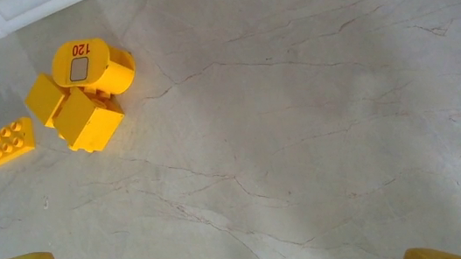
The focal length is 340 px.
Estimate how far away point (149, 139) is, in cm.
27.4
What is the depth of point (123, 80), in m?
0.28
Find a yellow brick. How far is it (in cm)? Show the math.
Location: (10, 143)
Edges: (1, 128), (16, 158)
Size in the image = √((16 - 1)² + (158 - 128)²) = 34 px
Actual size ≈ 3.3 cm
Distance from the camera = focal length · actual size / size in the image = 340 · 3.3 / 34 = 33.0 cm
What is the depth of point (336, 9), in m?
0.22
